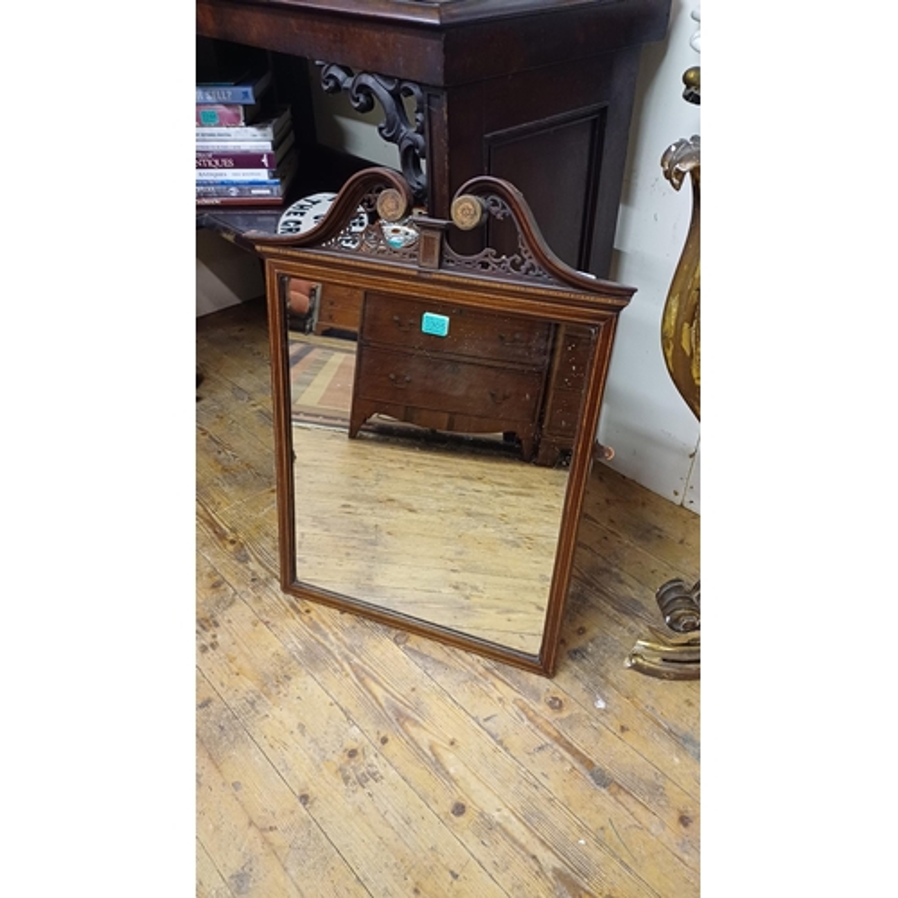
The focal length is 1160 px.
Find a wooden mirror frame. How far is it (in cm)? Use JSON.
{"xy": [460, 288], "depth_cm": 162.2}
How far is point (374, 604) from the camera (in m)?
1.966
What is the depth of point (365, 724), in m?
1.811
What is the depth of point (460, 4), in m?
1.518
